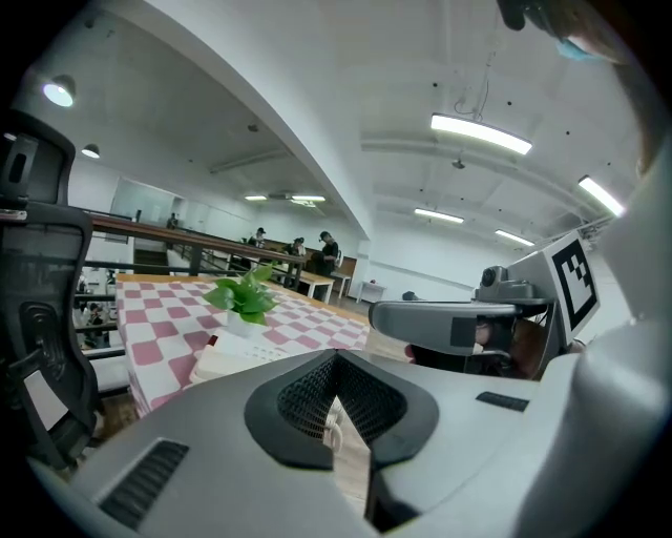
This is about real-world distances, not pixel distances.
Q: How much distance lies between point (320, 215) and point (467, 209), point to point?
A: 14.6 ft
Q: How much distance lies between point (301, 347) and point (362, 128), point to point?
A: 11.0 ft
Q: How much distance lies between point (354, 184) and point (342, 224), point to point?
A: 7.8 ft
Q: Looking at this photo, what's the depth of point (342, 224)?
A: 17.1 ft
